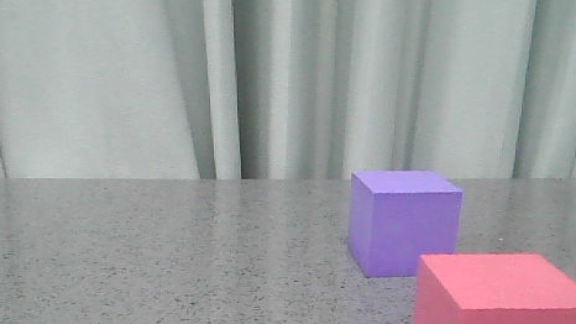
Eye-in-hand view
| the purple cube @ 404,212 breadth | 7.9 centimetres. |
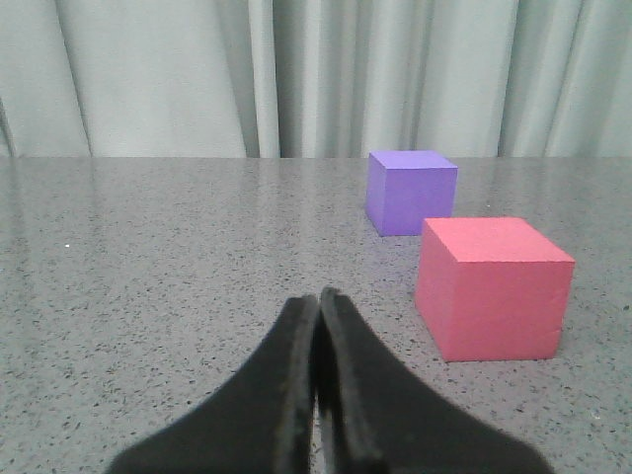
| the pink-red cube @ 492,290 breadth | 8.5 centimetres. |
